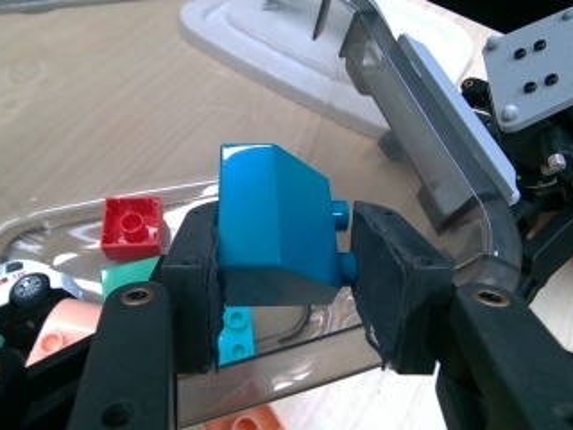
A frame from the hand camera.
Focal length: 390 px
The red brick at pixel [131, 226] vs the small white toy car at pixel [11, 278]: is the first one nearer the camera?
=> no
The spot at pixel [455, 368] vs the spot at pixel [72, 34]: is the first one nearer the camera?
=> yes
The spot at pixel [416, 271] vs the spot at pixel [54, 194]: is the first one nearer the camera?
=> yes
